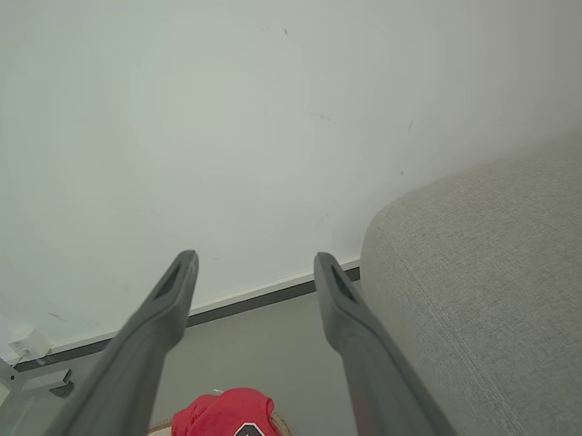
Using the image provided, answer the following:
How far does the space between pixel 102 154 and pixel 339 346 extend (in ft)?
2.270

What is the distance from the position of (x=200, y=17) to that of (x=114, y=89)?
212 mm

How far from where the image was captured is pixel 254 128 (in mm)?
614

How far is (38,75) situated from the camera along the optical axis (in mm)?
529

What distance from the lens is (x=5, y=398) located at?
0.678 m

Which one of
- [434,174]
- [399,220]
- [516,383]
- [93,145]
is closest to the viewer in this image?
[516,383]

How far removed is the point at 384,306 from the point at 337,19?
0.486 meters

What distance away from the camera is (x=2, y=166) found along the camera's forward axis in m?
0.596

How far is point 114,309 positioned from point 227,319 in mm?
335

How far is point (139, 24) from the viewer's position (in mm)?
515

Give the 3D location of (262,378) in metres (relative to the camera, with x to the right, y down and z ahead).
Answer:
(-0.064, 0.359, 0.635)

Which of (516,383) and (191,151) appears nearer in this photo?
(516,383)

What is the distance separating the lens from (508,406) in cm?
19.9

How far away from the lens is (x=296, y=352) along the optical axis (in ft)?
2.198

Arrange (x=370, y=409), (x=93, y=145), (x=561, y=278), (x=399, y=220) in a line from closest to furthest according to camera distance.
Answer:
(x=370, y=409)
(x=561, y=278)
(x=399, y=220)
(x=93, y=145)

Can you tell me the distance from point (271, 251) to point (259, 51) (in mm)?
433

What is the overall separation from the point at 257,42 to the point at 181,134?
0.735 ft

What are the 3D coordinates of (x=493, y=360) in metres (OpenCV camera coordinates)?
(0.150, 0.105, 0.222)

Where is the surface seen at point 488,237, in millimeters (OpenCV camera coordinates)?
(189, 19, 301)

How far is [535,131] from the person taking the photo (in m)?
0.663

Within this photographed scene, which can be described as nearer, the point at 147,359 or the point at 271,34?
the point at 147,359

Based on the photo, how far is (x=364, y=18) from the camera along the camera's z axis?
0.546 m

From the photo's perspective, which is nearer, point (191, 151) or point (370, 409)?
point (370, 409)
